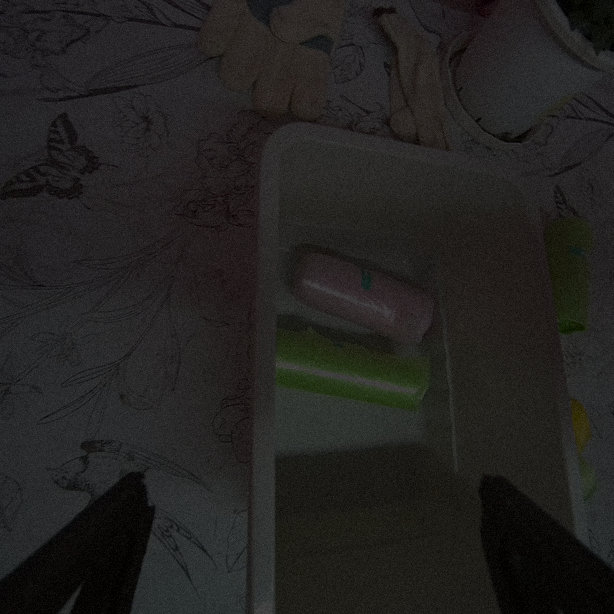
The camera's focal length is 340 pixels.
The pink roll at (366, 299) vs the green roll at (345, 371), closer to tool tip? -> green roll
